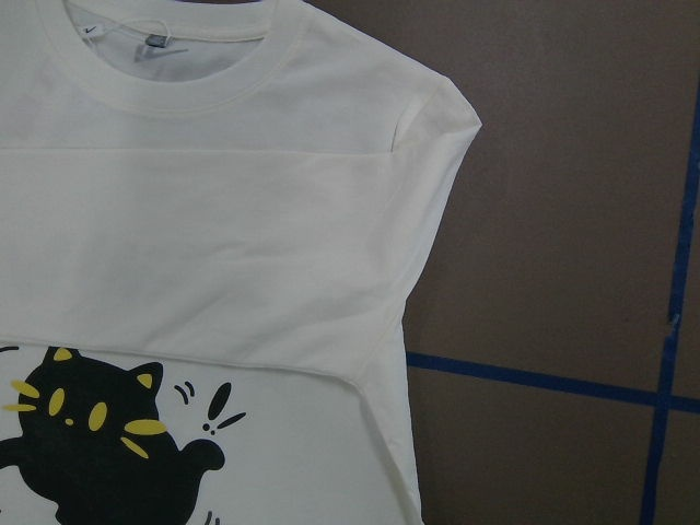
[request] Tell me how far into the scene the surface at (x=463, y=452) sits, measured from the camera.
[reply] Somewhere near 35.2cm.
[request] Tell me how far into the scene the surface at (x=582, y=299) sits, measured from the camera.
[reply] Somewhere near 36.0cm.
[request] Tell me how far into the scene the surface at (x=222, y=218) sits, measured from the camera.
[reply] Somewhere near 35.9cm.
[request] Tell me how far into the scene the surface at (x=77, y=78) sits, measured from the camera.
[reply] Somewhere near 36.4cm.
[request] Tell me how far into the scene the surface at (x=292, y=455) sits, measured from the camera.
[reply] Somewhere near 34.7cm.
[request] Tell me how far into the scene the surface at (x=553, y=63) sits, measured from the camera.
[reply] Somewhere near 37.2cm.
